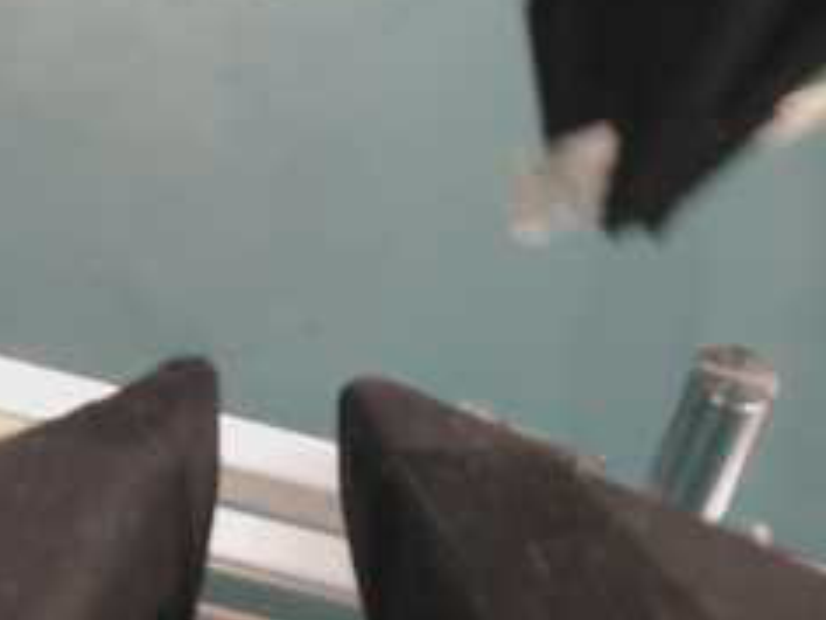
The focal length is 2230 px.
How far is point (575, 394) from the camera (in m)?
0.411
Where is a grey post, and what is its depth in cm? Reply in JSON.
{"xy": [708, 429], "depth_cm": 30.7}
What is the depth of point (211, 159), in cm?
44.0
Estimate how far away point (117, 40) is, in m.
0.460
